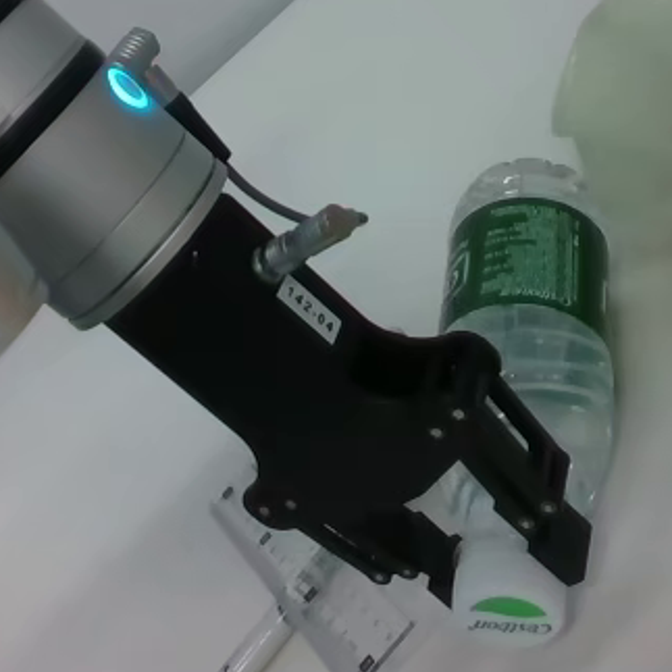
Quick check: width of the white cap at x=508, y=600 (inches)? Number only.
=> 1.2
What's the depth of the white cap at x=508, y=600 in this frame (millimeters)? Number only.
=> 349
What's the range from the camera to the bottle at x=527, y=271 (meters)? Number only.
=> 0.423
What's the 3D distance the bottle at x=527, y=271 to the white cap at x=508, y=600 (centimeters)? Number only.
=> 11.5
